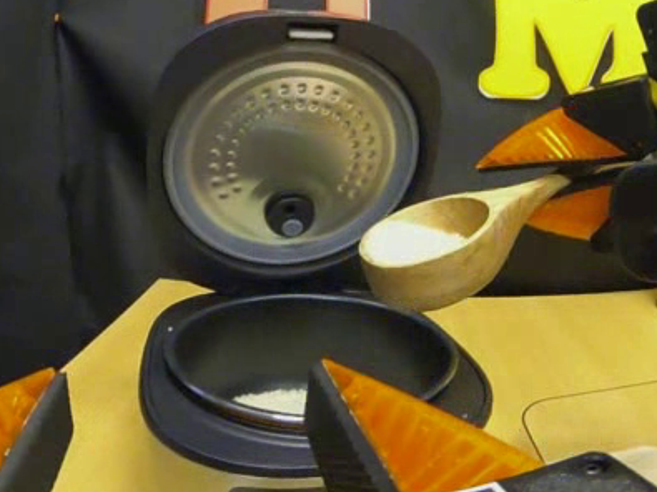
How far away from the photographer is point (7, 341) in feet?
2.72

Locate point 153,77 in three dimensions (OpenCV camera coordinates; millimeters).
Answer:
(-275, -305, 767)

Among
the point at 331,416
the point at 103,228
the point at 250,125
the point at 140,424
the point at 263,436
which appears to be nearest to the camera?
the point at 331,416

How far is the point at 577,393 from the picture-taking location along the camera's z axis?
523 mm

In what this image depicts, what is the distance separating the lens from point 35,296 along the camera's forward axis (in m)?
0.87

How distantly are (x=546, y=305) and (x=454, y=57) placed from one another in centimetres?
44.0

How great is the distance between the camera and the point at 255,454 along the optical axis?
0.24m

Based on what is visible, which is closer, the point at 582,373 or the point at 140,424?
the point at 140,424

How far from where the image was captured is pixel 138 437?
42.9cm

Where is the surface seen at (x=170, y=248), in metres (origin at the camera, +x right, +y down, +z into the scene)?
(-0.121, 0.004, 0.396)

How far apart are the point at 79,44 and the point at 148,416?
2.549 feet

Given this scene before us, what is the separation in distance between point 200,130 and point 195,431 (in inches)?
8.85

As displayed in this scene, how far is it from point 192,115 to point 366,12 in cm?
50.6

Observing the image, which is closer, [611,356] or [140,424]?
[140,424]

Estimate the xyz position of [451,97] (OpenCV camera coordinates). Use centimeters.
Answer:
(18.8, -23.5, 72.9)

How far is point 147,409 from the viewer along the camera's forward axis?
0.27 meters

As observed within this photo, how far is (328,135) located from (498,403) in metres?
0.37

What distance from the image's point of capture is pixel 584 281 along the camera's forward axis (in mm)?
800

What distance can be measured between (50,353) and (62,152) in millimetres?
457

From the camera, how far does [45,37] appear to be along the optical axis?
29.72 inches

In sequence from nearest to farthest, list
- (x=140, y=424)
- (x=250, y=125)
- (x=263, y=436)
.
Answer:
(x=263, y=436)
(x=250, y=125)
(x=140, y=424)

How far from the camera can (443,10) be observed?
694mm

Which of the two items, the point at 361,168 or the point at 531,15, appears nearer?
the point at 361,168
